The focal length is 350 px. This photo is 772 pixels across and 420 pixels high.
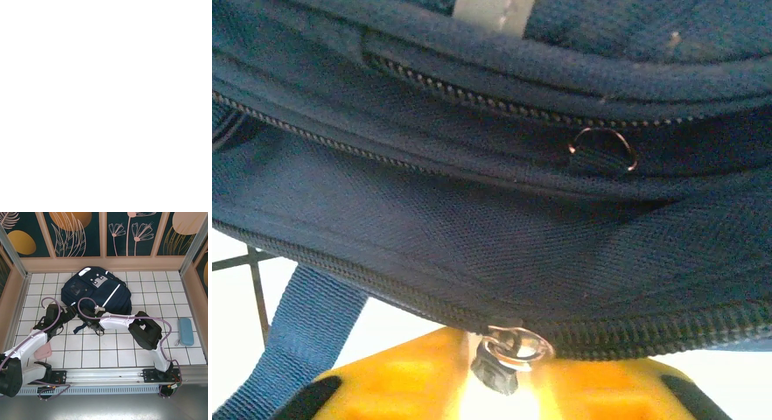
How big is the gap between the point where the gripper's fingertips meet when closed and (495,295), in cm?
2.5

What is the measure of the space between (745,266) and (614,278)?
0.075 ft

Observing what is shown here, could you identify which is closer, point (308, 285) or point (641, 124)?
point (641, 124)

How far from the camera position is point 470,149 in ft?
0.24

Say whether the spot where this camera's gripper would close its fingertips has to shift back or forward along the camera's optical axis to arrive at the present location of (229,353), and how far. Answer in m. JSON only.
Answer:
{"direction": "forward", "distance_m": 0.027}

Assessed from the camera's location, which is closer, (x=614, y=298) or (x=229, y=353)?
(x=614, y=298)

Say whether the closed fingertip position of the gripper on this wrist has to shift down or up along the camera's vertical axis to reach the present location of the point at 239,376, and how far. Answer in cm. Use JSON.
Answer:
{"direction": "down", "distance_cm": 2.2}

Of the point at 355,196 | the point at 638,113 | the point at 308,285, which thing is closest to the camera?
the point at 638,113

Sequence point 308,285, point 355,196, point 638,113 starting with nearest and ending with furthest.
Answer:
point 638,113, point 355,196, point 308,285

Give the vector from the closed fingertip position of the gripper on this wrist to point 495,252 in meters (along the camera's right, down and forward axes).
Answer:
(-0.001, -0.026, -0.016)

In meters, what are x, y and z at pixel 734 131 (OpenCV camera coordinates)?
(0.048, -0.016, 0.068)

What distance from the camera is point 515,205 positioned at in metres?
0.08

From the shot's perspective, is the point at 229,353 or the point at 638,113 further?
the point at 229,353

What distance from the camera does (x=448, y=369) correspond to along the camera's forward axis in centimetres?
6.7

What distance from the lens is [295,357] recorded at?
0.11m

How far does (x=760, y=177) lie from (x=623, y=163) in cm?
2.6

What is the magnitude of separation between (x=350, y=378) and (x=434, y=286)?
0.02 meters

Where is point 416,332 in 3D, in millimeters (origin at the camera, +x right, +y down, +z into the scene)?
(-24, 38, 109)

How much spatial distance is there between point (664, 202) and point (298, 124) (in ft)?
0.27

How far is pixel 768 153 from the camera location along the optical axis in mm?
67

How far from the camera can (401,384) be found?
0.07 meters

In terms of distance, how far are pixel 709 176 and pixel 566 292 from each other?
38 millimetres

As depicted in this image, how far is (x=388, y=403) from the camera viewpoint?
5.8 centimetres

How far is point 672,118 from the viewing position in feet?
0.21

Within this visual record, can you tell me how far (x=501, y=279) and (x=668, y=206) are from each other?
0.04 m

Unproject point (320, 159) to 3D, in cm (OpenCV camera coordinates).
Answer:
(-4.3, -1.3, 8.5)

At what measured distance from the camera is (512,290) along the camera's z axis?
0.07 m
